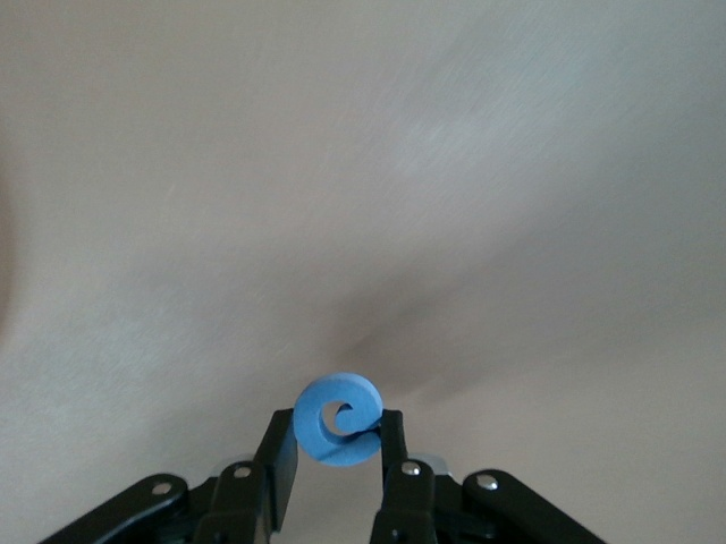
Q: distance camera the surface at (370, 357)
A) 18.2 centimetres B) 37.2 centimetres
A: A)
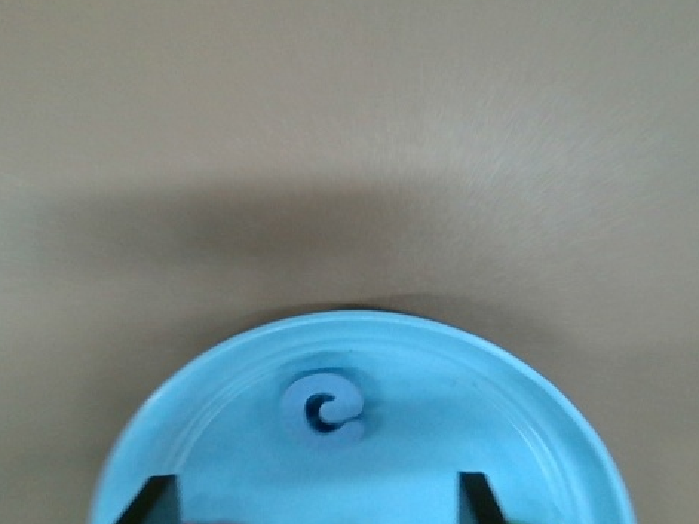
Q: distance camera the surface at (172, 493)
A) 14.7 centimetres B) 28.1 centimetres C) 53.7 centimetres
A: A)
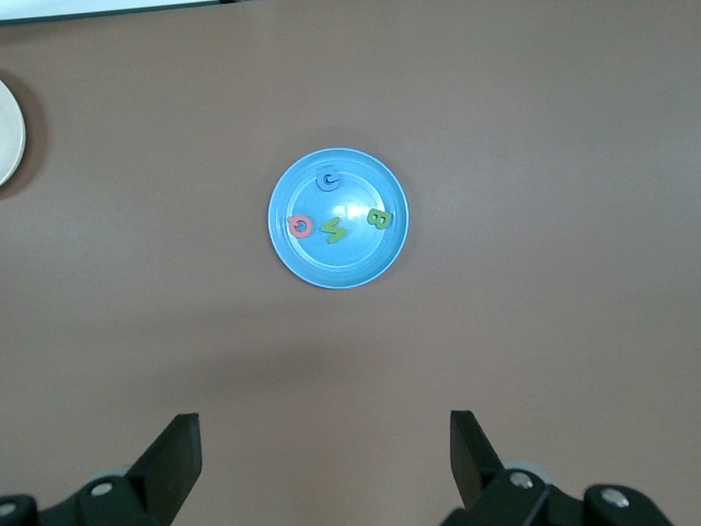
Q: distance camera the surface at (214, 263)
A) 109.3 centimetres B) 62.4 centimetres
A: B)
